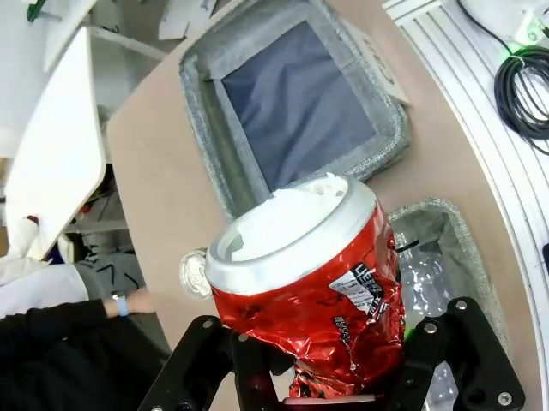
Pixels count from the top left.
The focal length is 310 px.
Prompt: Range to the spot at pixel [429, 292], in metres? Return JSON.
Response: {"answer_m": 0.32}

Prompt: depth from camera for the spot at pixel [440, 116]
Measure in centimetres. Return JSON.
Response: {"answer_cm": 32}

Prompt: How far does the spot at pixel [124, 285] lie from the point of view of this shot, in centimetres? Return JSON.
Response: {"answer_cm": 102}

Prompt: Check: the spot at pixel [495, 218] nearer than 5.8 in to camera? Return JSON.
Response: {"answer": false}

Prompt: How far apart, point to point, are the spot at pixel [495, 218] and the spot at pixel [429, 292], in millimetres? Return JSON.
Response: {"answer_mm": 115}

